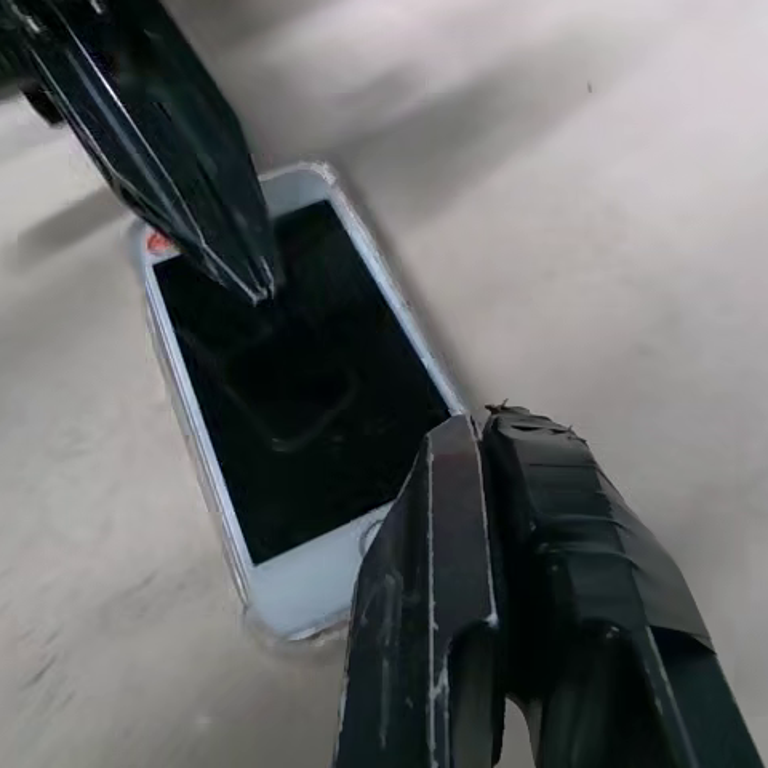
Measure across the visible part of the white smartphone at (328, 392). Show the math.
Actual span ≈ 6.2 cm
Endpoints: (185, 440), (434, 357)
Span in the image = √((434 − 185)² + (440 − 357)²) = 262 px
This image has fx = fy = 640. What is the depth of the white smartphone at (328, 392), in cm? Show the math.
Depth = focal length × actual span / span in the image = 640 × 6.2 / 262 = 15.1 cm
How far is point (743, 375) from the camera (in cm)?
15.5
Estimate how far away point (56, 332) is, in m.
0.164
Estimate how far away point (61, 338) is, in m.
0.163
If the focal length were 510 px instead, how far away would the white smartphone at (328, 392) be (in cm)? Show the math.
Depth = focal length × actual span / span in the image = 510 × 6.2 / 262 = 12.1 cm
